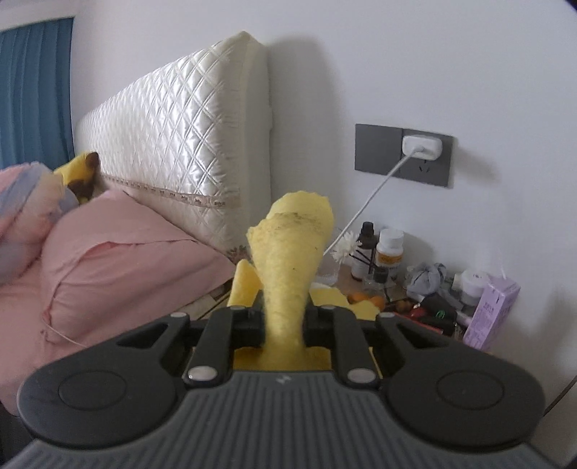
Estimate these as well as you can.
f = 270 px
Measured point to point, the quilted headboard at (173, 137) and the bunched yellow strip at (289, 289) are 58 cm apart.
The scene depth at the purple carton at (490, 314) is 27 cm.
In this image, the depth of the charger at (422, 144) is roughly 34 cm.
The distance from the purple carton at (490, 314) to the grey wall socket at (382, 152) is 31 cm.
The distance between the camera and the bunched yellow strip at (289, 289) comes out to 10 cm.
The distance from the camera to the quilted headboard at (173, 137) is 57 cm.
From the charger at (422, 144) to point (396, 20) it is 23 cm.
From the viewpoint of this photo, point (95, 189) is 107 cm away.
